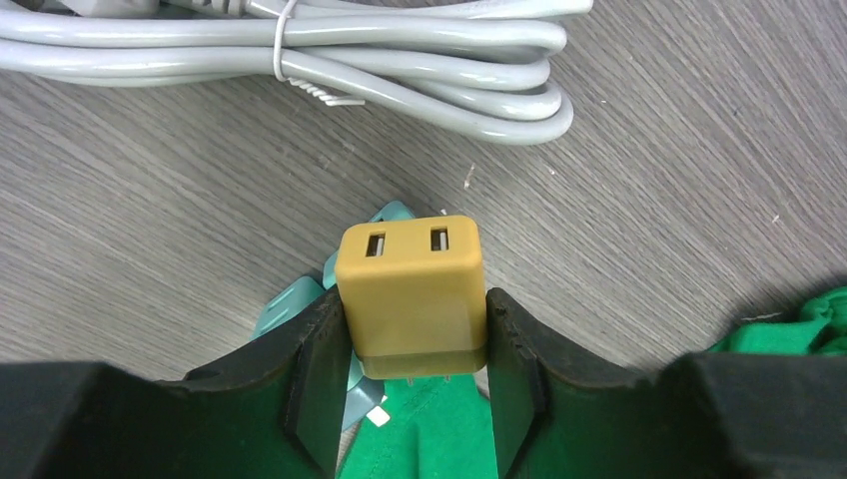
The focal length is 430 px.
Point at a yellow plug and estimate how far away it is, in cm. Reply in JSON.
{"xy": [410, 261], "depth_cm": 11.2}
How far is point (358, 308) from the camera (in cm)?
11.9
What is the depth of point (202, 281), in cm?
16.5
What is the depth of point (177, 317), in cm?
16.8
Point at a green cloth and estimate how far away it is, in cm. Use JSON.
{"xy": [433, 443], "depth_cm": 19.6}
